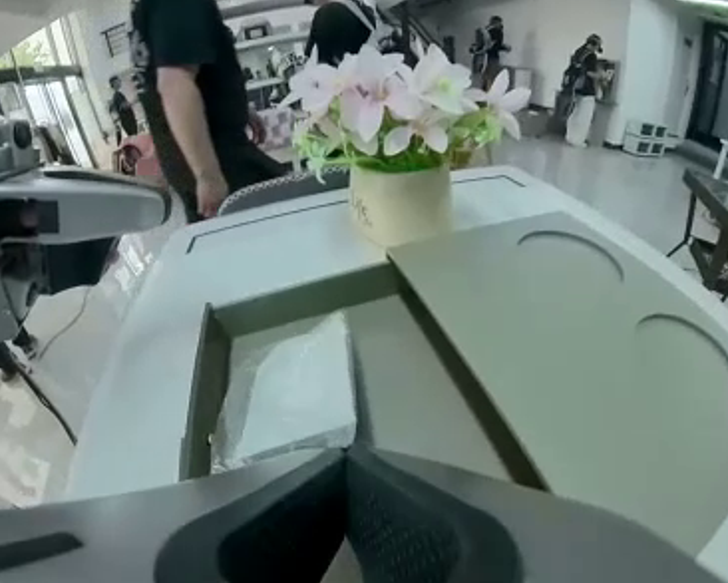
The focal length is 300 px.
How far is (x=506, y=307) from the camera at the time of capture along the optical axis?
16.8 centimetres

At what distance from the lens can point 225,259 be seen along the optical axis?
337 millimetres

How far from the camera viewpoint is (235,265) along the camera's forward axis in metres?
0.321

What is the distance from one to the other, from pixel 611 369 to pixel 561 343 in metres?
0.029

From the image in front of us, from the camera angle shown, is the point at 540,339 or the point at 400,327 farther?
the point at 400,327

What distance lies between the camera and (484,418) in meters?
0.157

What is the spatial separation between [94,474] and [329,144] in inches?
12.62

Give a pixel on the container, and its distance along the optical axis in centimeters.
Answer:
(201, 396), 15.5 centimeters

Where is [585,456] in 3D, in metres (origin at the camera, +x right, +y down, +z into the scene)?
(0.092, 0.066, 0.099)

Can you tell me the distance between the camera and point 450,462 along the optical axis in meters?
0.141

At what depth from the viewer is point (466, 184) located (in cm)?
44.0

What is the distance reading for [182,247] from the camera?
1.237 ft

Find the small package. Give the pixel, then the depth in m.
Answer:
(287, 388), 0.178 m

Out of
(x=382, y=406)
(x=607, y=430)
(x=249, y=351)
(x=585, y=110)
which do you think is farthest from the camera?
(x=585, y=110)

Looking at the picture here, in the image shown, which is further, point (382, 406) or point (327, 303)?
point (327, 303)

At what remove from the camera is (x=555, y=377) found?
0.425ft

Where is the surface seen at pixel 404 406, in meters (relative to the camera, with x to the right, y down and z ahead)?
(0.025, 0.068, 0.171)

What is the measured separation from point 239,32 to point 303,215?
3.488m

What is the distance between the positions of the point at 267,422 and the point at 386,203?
22.3 centimetres
